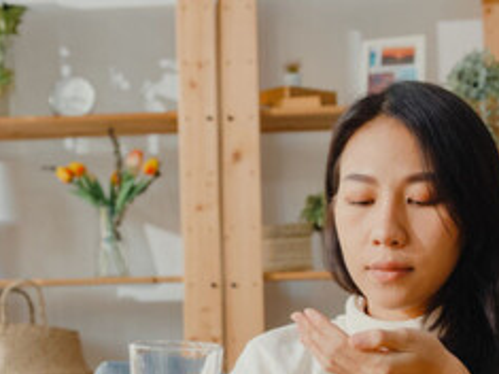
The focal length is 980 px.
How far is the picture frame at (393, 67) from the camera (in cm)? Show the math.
Endpoints: (361, 63), (425, 63)
Real size ≈ 21.3 cm
Apparent size = 425 - 361 = 64 px
Depth = focal length · real size / apparent size = 980 · 21.3 / 64 = 326.2 cm
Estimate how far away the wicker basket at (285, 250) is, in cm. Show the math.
Endpoints: (262, 247), (312, 247)
Real size ≈ 16.2 cm
Apparent size = 312 - 262 = 50 px
Depth = focal length · real size / apparent size = 980 · 16.2 / 50 = 317.5 cm
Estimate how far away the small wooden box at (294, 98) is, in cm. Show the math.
Endpoints: (259, 97), (336, 96)
Real size ≈ 25.3 cm
Apparent size = √((336 - 259)² + (97 - 96)²) = 77 px
Depth = focal length · real size / apparent size = 980 · 25.3 / 77 = 322.0 cm
